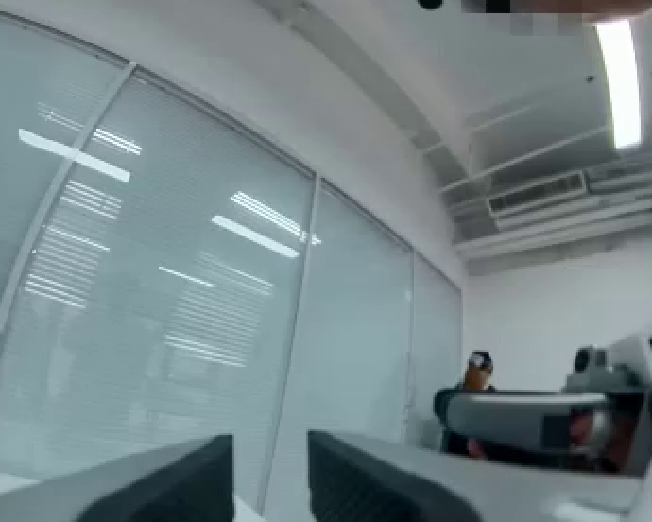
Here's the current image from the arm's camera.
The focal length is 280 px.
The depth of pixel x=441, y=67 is 2.14 metres.
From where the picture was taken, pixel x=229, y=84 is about 1.45 metres away.
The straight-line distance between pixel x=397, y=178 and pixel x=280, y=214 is 1.47 metres.
